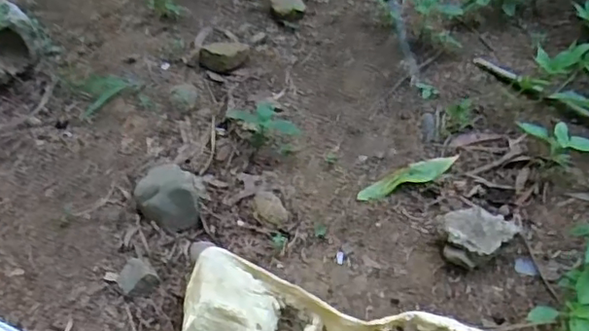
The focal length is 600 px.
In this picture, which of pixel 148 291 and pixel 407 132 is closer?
pixel 148 291

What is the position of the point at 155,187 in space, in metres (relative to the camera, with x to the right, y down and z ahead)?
(-0.185, 0.029, 0.798)

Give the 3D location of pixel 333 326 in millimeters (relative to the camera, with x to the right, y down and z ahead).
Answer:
(44, 179, 669)

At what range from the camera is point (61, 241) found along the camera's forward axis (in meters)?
0.791

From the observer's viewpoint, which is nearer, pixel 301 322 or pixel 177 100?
pixel 301 322

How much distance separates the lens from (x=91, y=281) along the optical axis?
0.750m

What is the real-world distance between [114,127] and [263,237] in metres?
0.338

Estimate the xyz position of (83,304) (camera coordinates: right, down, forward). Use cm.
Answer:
(-25.4, 16.7, 72.5)

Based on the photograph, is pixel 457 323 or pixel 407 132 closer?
pixel 457 323

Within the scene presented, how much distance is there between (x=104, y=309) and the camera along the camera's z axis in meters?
0.721

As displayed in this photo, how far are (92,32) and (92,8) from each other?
7.9 cm

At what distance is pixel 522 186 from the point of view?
0.818 m

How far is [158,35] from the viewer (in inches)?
45.22

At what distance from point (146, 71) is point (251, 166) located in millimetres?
316

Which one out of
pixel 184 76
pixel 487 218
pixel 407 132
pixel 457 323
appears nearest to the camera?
pixel 457 323

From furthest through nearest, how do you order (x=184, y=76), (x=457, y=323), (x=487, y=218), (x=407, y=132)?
1. (x=184, y=76)
2. (x=407, y=132)
3. (x=487, y=218)
4. (x=457, y=323)

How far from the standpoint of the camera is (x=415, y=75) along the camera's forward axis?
995 mm

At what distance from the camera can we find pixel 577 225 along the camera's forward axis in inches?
30.32

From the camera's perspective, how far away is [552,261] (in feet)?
2.414

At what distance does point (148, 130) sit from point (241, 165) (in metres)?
0.179

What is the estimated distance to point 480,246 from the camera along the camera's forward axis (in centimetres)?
72.2

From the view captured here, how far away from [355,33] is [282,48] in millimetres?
137

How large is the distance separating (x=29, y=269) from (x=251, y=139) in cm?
35.3
